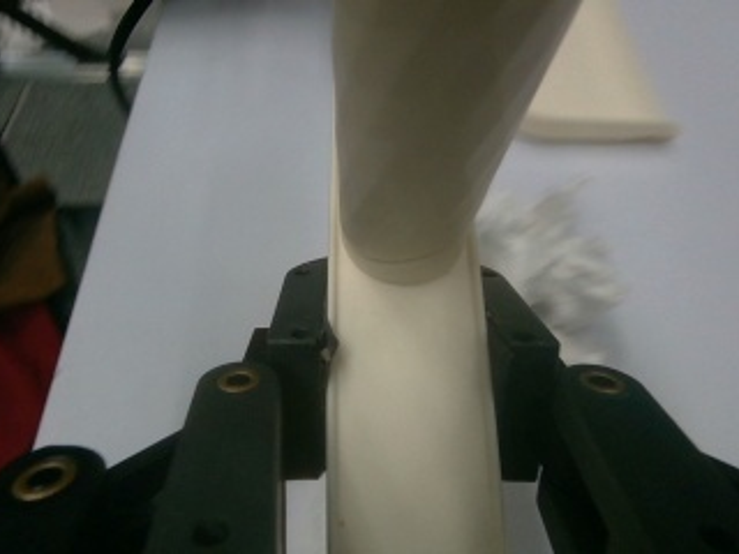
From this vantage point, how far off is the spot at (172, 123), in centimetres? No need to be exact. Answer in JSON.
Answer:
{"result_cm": 29}
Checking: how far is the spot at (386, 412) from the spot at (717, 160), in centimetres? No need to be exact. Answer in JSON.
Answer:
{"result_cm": 30}
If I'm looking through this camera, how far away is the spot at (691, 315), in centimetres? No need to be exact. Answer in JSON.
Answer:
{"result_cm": 24}
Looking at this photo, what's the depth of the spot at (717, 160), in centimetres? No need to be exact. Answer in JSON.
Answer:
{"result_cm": 29}
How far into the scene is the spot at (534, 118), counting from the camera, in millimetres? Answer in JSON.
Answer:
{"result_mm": 298}
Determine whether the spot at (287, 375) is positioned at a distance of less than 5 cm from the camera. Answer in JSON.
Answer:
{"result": false}
